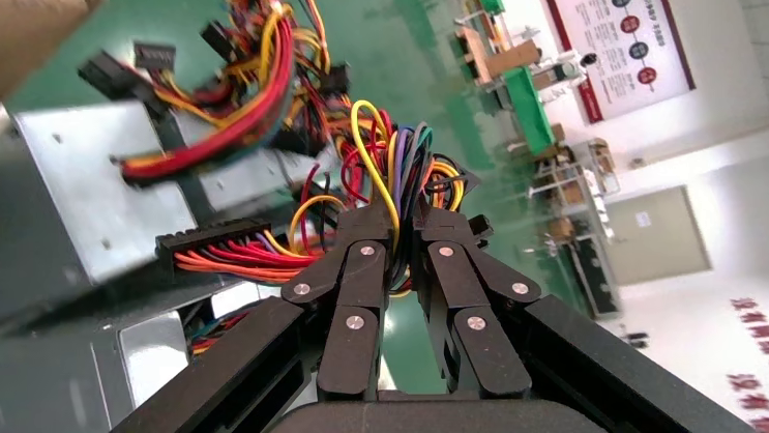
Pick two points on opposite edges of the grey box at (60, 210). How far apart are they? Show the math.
Actual size ≈ 8.3 cm
Endpoints: (18, 115), (94, 285)
Size in the image = √((94 − 18)² + (285 − 115)²) = 186 px
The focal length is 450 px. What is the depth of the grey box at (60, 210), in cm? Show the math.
Distance = focal length × actual size ÷ size in the image = 450 × 8.3 ÷ 186 = 20.1 cm
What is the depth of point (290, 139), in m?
0.311
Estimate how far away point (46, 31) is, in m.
0.260
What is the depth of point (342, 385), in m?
0.074
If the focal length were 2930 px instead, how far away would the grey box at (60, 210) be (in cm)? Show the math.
Distance = focal length × actual size ÷ size in the image = 2930 × 8.3 ÷ 186 = 130.7 cm
